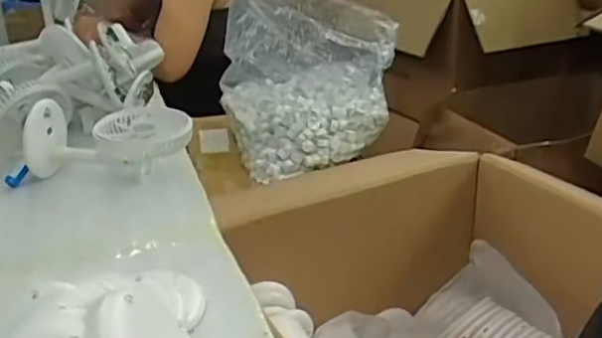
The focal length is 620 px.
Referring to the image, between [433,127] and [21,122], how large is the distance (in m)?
0.98

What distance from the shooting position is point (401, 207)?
0.94 m

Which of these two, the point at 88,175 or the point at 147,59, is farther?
the point at 147,59

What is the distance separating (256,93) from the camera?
3.954ft

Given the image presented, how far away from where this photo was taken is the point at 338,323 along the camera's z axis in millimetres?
936

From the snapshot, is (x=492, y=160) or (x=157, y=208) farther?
(x=492, y=160)

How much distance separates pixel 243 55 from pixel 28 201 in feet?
1.85

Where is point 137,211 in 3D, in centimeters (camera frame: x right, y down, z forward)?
(-21.4, 5.5, 80.7)

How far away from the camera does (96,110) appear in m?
1.04

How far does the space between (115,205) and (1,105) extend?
10.44 inches

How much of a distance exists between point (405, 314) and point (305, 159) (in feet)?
1.00

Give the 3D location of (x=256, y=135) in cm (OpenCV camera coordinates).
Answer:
(-7.9, -5.9, 110.3)

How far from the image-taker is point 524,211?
1.04 m

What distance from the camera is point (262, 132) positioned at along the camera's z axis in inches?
43.06

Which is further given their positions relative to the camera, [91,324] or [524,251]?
[524,251]

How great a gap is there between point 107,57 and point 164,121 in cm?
31.2

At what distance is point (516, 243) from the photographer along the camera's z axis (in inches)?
43.27

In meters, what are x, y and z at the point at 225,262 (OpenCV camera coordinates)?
(-0.085, 0.105, 0.689)

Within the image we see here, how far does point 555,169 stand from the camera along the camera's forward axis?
136.4 cm

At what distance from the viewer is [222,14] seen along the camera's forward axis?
4.836ft

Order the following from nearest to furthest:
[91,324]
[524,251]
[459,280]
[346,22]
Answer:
[91,324], [459,280], [524,251], [346,22]

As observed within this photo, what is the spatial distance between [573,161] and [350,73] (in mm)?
522

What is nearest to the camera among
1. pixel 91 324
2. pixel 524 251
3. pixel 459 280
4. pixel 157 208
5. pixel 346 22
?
pixel 91 324
